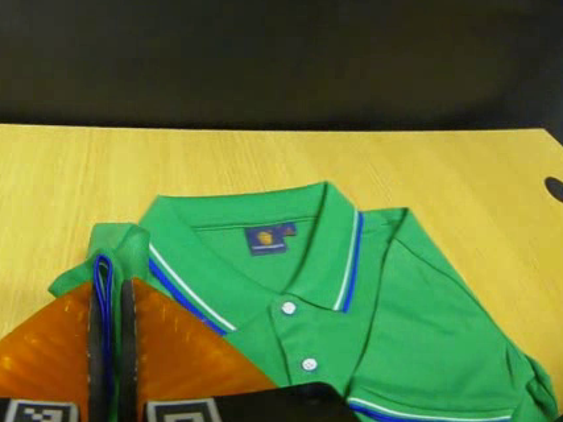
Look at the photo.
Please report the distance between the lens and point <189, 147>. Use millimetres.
I'd estimate 340 mm.
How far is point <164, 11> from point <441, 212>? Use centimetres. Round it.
Estimated: 29 cm.
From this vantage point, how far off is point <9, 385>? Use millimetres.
That's 77 mm.
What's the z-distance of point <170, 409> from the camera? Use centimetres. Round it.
The depth is 8 cm.
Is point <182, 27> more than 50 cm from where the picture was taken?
no
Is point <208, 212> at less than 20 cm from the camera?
no
